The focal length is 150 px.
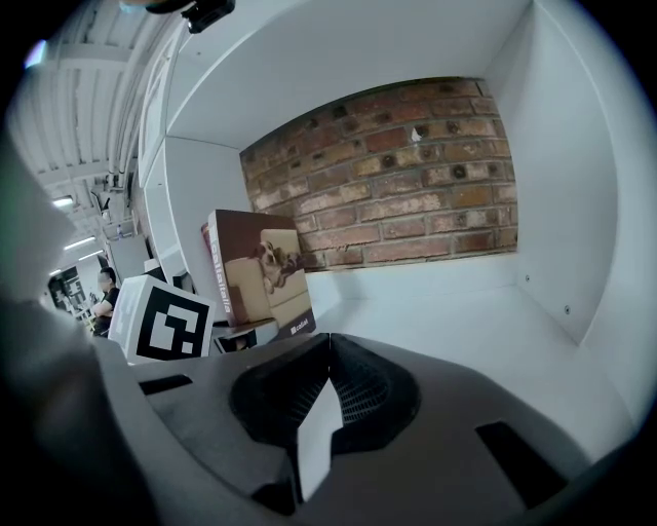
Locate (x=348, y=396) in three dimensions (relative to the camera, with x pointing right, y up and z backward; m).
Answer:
(0.012, -0.087, -0.080)

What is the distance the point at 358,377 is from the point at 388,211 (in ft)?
1.278

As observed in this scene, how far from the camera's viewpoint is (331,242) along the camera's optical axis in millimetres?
469

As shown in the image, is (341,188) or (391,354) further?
(341,188)

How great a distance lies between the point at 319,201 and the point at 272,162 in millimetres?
220

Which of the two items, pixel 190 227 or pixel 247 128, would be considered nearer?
pixel 190 227

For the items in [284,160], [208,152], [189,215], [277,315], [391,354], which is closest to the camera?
[391,354]

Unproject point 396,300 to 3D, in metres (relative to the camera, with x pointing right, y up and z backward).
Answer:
(0.165, -0.101, -0.360)

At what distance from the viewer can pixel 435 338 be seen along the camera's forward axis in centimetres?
21.7

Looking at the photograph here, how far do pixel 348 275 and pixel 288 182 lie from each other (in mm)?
341

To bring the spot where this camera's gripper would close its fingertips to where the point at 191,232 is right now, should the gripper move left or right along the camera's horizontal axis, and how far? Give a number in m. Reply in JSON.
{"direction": "left", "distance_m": 0.293}

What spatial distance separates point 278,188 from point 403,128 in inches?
15.93

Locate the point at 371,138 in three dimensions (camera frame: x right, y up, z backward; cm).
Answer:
(10.6, 31.3, -33.4)

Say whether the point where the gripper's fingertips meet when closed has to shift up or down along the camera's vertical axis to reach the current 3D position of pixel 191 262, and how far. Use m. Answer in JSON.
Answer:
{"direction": "up", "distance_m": 0.047}

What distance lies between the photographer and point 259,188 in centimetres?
49.9

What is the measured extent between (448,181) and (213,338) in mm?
510

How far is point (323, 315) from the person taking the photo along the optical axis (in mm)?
364

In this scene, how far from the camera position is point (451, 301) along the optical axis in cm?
29.0

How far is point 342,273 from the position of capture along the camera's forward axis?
412 millimetres

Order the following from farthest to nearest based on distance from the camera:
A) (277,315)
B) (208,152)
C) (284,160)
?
(284,160)
(208,152)
(277,315)

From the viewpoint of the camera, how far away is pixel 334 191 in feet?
1.363

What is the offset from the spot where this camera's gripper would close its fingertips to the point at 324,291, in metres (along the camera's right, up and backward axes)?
(-0.008, -0.038, -0.335)

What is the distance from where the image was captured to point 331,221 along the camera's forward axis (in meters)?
0.448

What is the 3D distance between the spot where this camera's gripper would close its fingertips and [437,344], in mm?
224

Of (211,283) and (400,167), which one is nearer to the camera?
(211,283)

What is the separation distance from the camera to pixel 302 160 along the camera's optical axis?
1.363 ft

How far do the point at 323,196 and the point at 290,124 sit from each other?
0.870ft
